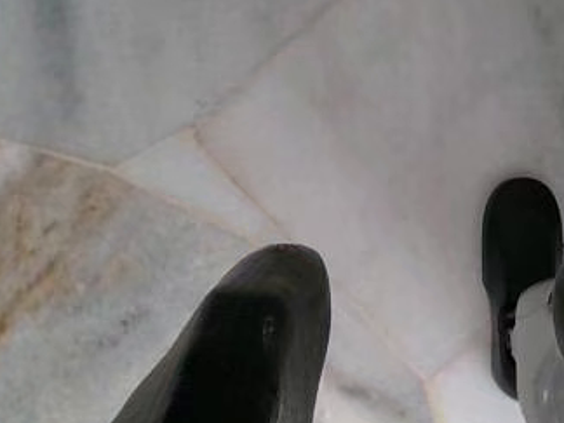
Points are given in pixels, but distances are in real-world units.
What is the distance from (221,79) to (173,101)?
52 mm

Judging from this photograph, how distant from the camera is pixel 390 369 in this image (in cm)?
66.1

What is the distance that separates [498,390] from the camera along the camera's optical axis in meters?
0.64

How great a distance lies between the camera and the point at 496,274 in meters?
0.61

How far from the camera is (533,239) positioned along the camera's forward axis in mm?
595

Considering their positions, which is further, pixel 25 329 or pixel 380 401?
pixel 25 329

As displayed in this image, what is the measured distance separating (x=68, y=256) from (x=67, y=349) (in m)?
0.09

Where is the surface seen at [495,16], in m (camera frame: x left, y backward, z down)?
(-0.193, -0.624, -0.178)

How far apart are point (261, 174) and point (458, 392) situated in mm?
277

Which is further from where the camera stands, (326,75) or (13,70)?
(13,70)

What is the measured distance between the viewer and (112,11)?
70.6 centimetres

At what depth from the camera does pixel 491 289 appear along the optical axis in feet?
2.03

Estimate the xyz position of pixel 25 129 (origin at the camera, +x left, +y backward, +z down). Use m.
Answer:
(0.245, -0.733, -0.079)

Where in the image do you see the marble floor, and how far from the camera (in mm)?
[355, 32], 652 mm

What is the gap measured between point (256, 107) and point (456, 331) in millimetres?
282

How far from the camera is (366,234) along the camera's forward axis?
66.1 centimetres

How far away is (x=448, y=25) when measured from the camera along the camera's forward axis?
0.63 m

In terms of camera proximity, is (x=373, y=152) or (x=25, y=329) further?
(x=25, y=329)
